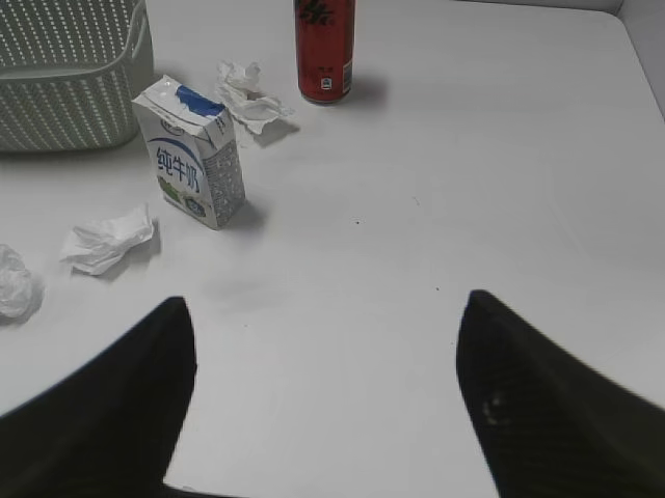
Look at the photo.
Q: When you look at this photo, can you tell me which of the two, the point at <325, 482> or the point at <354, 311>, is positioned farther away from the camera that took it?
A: The point at <354, 311> lies farther out.
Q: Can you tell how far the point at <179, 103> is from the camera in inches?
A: Maybe 14.2 inches.
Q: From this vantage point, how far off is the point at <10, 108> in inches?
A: That's 16.3 inches.
